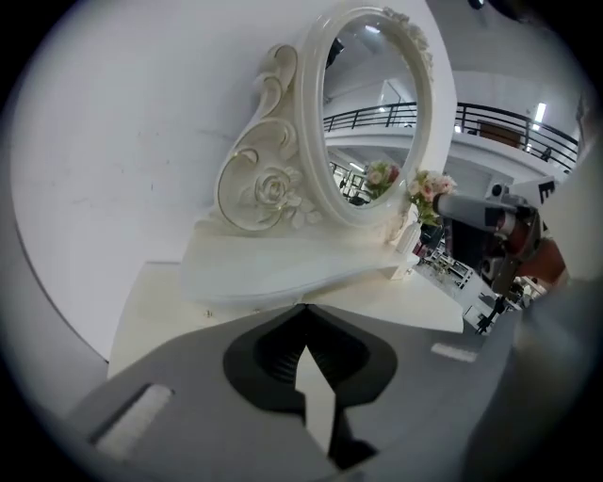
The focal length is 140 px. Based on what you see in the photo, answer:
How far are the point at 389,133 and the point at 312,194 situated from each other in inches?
162.38

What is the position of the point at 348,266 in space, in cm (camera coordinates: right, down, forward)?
(9.2, 5.5, 27.9)

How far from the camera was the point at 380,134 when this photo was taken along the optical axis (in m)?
2.868

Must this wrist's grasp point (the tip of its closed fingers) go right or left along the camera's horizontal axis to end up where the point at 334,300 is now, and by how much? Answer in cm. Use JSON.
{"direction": "right", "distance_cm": 6.2}

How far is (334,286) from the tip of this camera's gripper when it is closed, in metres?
0.257

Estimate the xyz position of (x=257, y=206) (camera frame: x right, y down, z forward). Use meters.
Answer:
(-0.074, -0.055, 0.223)

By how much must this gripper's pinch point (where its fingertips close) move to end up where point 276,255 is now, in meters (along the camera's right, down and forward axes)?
(-0.052, -0.027, 0.125)

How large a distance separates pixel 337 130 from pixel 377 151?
1.594m

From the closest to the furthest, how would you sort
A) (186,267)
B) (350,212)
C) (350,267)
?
(186,267), (350,267), (350,212)

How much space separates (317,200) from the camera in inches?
10.86

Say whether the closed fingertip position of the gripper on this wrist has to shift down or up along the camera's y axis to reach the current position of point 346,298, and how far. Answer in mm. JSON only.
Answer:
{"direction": "down", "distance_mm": 87}

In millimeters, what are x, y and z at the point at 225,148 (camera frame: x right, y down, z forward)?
(-125, -149, 190)

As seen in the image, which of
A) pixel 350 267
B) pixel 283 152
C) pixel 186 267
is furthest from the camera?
pixel 350 267

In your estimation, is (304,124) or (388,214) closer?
(304,124)

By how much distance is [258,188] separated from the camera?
0.206 metres

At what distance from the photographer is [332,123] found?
3928mm

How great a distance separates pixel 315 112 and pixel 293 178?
0.115 metres

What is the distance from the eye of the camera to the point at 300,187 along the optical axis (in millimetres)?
247

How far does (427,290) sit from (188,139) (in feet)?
2.732

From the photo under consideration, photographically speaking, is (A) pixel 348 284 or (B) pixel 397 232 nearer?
(A) pixel 348 284

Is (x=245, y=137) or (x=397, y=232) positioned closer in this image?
(x=245, y=137)

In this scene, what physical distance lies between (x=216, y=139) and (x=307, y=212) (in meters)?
0.208

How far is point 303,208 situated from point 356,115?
5.018 meters

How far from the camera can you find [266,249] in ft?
0.780

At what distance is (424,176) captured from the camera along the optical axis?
12.50 inches

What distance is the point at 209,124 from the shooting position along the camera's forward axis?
16.0 centimetres

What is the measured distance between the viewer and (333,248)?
33.3 cm
